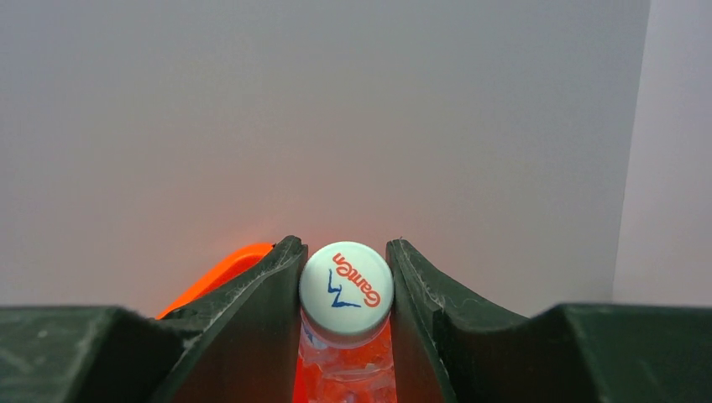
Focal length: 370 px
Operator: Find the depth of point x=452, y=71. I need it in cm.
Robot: Approximately 36.4 cm
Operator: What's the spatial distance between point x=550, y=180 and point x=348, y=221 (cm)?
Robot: Approximately 25.5 cm
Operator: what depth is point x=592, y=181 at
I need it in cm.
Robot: Approximately 46.5 cm
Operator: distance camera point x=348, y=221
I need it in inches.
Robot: Approximately 16.4 in
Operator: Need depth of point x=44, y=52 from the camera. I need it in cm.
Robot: Approximately 28.6 cm
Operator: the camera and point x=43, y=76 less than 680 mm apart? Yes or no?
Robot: Yes
